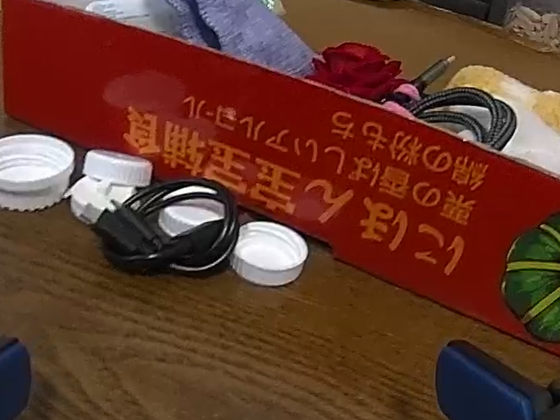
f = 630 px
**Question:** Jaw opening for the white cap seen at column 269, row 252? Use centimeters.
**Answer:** 2.7 centimeters.

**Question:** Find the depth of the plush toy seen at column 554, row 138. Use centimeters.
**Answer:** 26.5 centimeters.

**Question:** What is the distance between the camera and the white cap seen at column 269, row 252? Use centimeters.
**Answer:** 23.7 centimeters.

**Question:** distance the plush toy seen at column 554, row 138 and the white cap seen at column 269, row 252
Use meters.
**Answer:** 0.147 meters.

